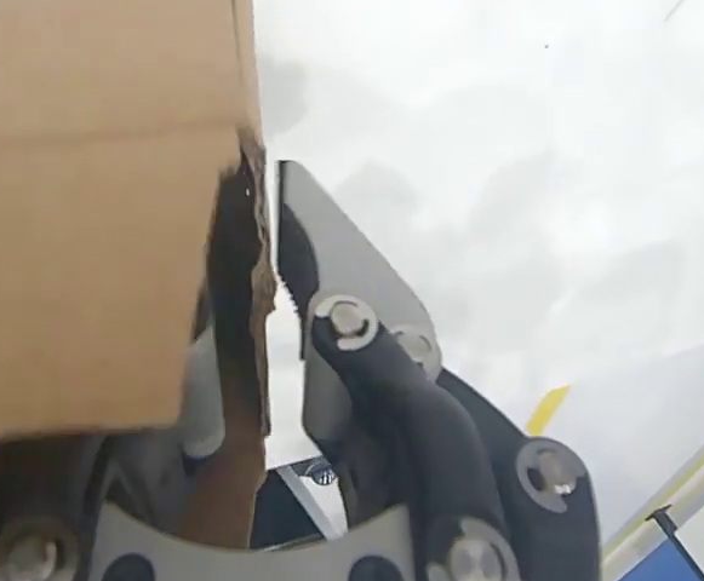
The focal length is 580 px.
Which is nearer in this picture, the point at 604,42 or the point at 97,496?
the point at 97,496

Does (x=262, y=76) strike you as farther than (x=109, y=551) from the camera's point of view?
Yes

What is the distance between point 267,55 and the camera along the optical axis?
0.163 m

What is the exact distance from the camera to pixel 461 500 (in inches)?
2.84

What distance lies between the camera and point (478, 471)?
76mm

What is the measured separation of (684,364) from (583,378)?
2.233 meters

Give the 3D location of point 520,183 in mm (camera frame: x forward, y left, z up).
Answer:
(262, -73, 47)

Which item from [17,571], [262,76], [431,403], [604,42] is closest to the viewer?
[17,571]

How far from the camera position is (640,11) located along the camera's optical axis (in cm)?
21.4

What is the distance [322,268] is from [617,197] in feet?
0.815

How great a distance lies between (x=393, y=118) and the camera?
0.203 meters

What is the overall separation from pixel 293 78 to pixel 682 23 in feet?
0.530

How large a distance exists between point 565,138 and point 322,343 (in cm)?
20.3

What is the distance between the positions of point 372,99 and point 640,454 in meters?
3.216

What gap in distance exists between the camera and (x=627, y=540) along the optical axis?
165.89 inches

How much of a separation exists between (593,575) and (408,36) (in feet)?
0.505

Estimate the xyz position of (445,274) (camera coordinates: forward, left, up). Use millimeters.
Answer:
(293, -44, 8)

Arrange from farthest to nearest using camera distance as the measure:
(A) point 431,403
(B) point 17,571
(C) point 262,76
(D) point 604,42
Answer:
1. (D) point 604,42
2. (C) point 262,76
3. (A) point 431,403
4. (B) point 17,571

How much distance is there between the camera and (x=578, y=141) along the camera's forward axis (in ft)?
0.841

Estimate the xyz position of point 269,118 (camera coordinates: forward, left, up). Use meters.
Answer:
(0.181, 0.026, 0.055)

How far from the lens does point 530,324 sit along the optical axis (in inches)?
14.64

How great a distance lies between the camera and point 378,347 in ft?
0.289

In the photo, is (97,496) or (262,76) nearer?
(97,496)
